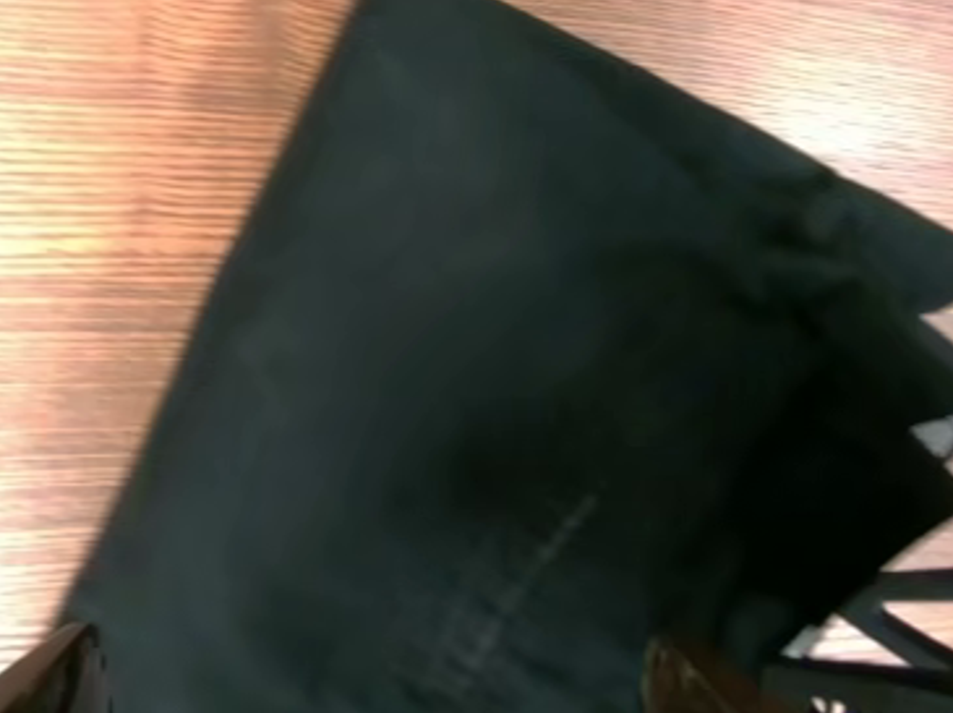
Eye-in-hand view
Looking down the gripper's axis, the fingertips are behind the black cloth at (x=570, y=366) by 19 centimeters.
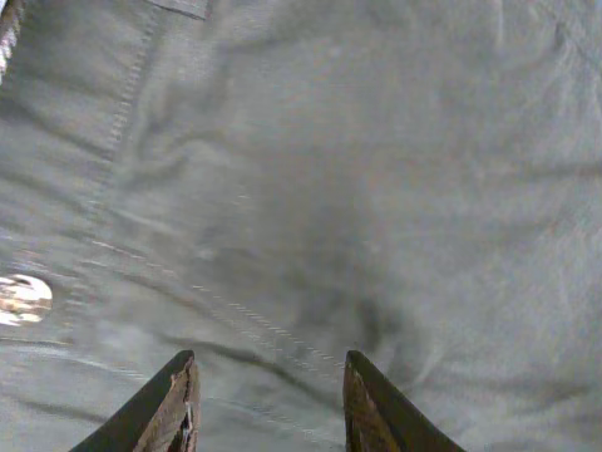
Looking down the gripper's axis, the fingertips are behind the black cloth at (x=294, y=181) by 9 centimeters.
